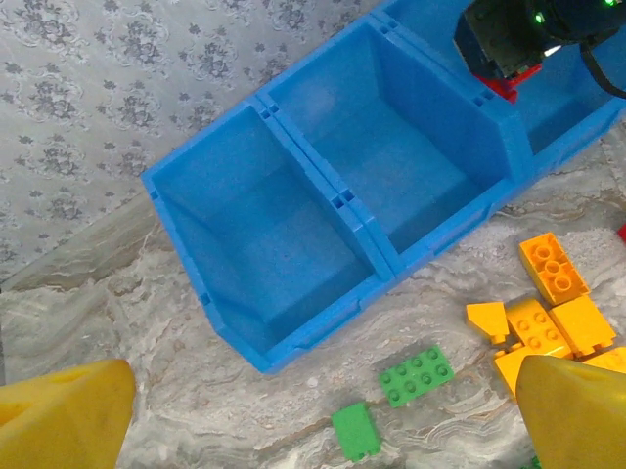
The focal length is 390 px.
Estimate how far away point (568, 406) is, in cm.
7.5
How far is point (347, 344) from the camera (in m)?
0.40
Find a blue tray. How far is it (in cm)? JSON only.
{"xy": [375, 153], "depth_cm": 46.9}
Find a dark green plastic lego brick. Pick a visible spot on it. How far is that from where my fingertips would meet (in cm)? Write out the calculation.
Where the fingertips would meet: pixel (323, 379), depth: about 9.3 cm
Dark green plastic lego brick: pixel (424, 371), depth: about 34.8 cm
Ahead = object depth - fingertip depth = 34.8 - 9.3 = 25.5 cm
Right of the fingertips: about 9.6 cm
Down from the fingertips: about 8.9 cm
Straight-line distance = sqrt(ahead^2 + right^2 + down^2) = sqrt(25.5^2 + 9.6^2 + 8.9^2) = 28.7 cm
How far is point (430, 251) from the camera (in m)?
0.35
